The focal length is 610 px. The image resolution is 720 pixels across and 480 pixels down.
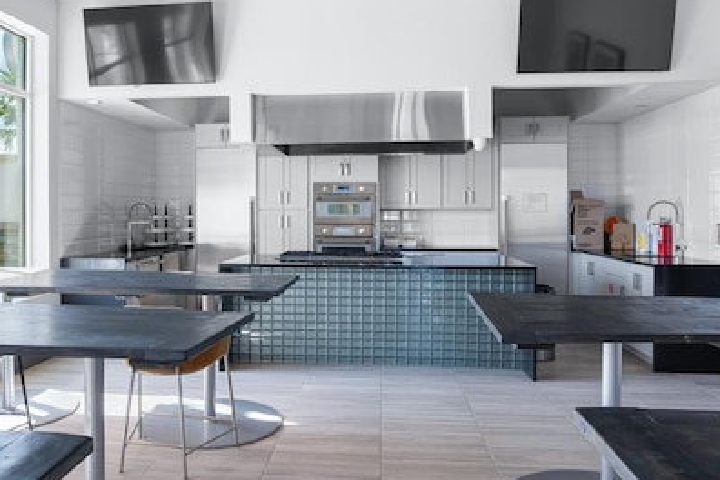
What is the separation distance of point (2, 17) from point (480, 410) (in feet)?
14.1

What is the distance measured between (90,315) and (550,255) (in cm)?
516

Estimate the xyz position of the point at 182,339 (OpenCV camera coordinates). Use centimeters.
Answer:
(-56, 31, 187)

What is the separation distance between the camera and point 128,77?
15.5ft

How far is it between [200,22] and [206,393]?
283 cm

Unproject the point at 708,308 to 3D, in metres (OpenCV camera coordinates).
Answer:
(1.34, 0.26, 2.52)

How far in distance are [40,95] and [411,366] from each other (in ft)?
12.2

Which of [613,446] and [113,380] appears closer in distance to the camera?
[613,446]

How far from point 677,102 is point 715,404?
2706 mm

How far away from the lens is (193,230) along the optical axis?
23.4 ft

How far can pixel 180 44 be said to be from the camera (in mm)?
4629

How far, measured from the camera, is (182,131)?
7.07 metres

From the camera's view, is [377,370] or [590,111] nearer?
[377,370]

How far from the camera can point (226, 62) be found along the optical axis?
4.71 m

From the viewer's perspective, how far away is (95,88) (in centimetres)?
482

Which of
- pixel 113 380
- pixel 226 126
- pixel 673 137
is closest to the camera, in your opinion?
pixel 113 380

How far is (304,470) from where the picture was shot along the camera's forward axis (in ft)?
9.68

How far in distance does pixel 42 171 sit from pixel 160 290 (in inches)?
96.5

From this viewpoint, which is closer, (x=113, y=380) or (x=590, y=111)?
(x=113, y=380)

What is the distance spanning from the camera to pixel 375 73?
15.3 feet

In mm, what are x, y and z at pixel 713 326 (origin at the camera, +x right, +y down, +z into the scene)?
(1156, 279, 2147)

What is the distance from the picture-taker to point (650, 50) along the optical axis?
14.9 feet

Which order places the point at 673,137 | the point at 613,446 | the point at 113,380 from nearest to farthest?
the point at 613,446, the point at 113,380, the point at 673,137
